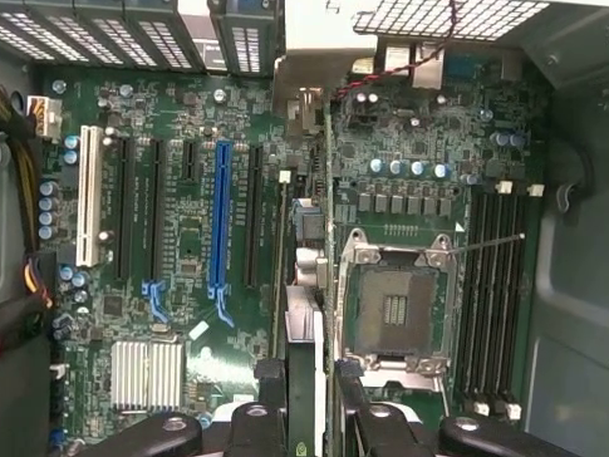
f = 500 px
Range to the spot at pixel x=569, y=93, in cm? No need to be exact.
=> Its depth is about 30 cm.
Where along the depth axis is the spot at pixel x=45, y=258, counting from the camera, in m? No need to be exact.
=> Roughly 0.29 m.
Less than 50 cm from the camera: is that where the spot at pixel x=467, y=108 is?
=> Yes
